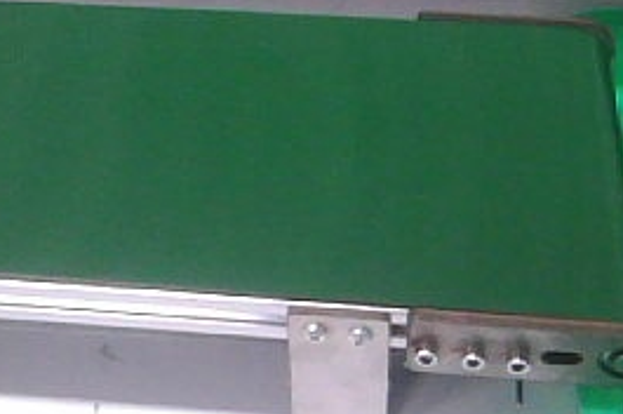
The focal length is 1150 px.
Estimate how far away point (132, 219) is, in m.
0.41
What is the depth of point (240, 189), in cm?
41.6
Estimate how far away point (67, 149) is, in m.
0.43
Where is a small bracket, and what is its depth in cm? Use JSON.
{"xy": [337, 346], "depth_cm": 38.4}
